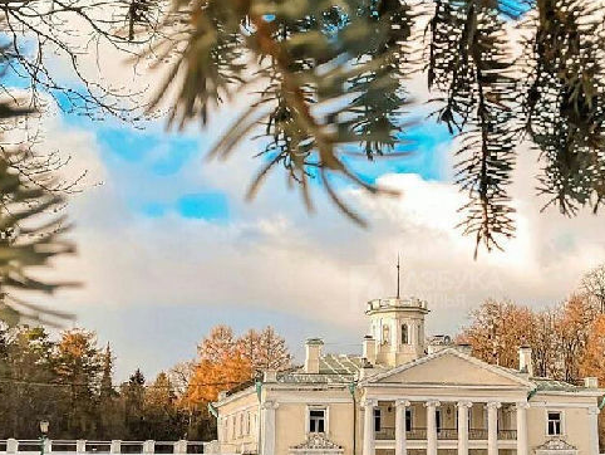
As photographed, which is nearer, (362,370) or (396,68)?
(396,68)

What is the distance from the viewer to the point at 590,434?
2282 inches

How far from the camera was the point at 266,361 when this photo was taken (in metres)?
70.9

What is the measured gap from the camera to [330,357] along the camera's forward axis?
6317 cm

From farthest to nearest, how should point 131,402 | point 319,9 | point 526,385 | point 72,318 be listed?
point 131,402 → point 526,385 → point 72,318 → point 319,9

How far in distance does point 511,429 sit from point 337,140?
60529 mm

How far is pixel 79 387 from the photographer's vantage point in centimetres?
6560

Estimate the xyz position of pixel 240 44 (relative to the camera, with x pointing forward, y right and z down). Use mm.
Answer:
(592, -37, -114)

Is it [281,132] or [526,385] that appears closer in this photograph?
[281,132]

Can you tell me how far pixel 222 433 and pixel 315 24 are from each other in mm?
67205

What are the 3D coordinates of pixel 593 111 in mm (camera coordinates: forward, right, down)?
(1595, 518, -208)

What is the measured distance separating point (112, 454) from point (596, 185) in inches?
2295

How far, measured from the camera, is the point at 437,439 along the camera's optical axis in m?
56.9

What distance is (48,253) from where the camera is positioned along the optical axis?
60cm

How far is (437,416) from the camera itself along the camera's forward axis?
57.7m

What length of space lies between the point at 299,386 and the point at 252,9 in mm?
56200

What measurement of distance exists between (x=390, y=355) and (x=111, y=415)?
69.2ft

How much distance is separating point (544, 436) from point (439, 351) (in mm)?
9521

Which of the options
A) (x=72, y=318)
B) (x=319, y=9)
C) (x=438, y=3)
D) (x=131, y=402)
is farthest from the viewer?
(x=131, y=402)

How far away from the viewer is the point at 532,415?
57913mm

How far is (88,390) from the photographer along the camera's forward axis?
66347 mm

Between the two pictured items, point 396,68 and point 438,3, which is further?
point 438,3

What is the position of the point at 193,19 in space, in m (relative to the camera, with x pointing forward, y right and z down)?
(0.56, -0.06, -0.12)
